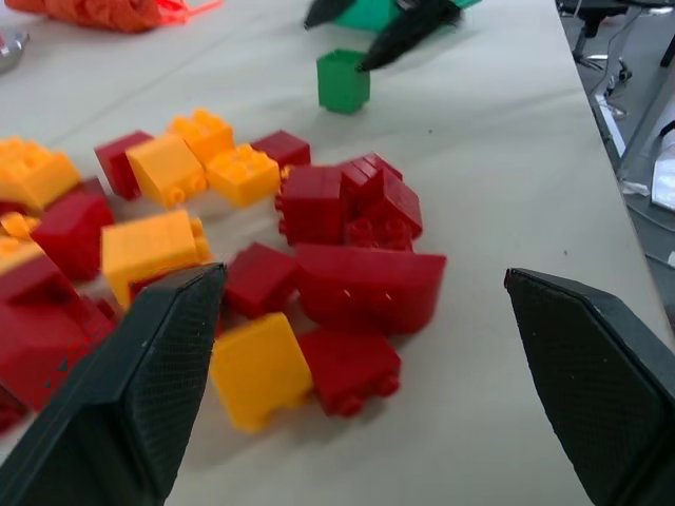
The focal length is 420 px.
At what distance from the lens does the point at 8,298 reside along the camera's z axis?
0.156 metres

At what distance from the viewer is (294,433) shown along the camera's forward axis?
144mm

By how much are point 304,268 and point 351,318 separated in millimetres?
28

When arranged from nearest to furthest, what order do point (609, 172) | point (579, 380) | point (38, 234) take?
point (579, 380) → point (38, 234) → point (609, 172)

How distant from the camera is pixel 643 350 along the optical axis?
63mm

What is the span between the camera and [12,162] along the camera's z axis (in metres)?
0.235

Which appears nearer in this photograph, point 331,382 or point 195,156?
point 331,382

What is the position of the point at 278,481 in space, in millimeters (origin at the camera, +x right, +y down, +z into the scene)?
(-19, 73, 132)

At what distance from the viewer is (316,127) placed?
1.050ft

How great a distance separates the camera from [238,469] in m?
0.135

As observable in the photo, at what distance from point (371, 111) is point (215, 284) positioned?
0.910ft

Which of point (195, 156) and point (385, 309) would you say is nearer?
point (385, 309)

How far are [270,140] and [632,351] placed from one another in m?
0.243

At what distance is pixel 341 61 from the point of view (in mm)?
319

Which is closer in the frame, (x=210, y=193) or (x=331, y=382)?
(x=331, y=382)

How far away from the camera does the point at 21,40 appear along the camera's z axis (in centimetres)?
49.1

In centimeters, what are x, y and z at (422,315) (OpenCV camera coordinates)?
(3.4, 2.5, 16.8)

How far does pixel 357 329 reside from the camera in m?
0.162

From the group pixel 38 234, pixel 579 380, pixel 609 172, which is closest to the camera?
pixel 579 380

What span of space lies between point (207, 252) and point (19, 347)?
76mm

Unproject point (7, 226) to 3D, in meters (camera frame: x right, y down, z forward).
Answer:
(-0.167, -0.014, 0.208)

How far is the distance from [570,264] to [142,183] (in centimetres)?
23.9

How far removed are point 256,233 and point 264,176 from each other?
40 mm
